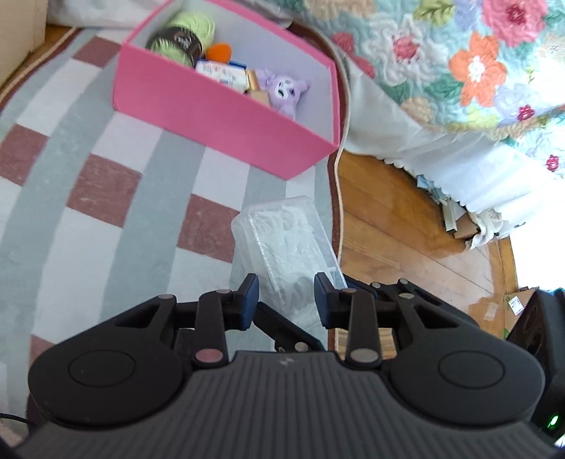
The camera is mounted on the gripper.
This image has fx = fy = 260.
Operator: What's the camera's distance to the spot at (462, 252)? Roughly is fine. Spell it out.
Robot: thirty-four inches
Operator: How much distance separates the camera from the spot at (333, 204)? Roughly is fine. Spell it out.
Robot: eighteen inches
Operator: How much further from the camera does the spot at (285, 46) appear to be than the spot at (131, 271)? Roughly is fine. Spell it out.
Robot: six inches
Operator: Guess how far the spot at (449, 119) is from the lens. Roughly is fine. Spell it out.
Robot: sixteen inches
